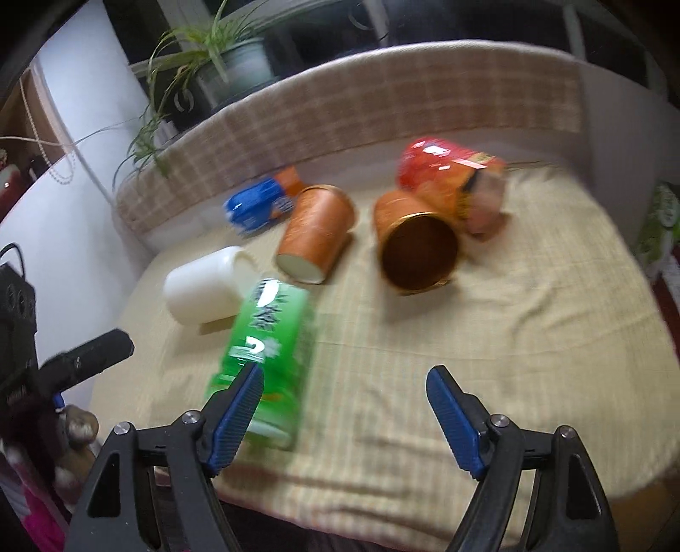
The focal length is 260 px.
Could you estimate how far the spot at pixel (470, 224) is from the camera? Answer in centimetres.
I'd estimate 21.6 cm.
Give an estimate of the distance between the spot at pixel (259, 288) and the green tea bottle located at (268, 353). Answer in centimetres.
Somewhere around 5.8 cm.
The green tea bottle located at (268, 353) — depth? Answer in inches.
Approximately 6.6 in.
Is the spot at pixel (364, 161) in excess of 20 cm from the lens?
Yes
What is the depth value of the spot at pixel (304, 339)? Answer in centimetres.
Close to 20.3 cm.
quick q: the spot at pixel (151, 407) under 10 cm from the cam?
No
